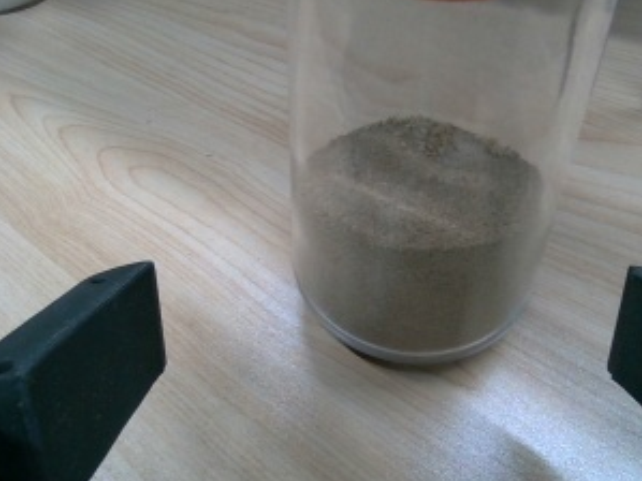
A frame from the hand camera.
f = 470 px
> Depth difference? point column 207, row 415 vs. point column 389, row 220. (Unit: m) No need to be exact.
Estimated 0.04 metres.
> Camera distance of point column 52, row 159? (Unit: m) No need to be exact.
Roughly 0.28 metres.
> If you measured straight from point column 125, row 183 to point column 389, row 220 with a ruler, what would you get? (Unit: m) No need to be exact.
Looks like 0.18 metres.
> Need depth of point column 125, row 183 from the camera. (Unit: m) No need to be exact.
0.26 metres.
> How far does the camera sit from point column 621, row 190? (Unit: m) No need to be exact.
Close to 0.23 metres.
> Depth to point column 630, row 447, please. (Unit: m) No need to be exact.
I'd estimate 0.15 metres.
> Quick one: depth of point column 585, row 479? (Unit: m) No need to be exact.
That's 0.14 metres.
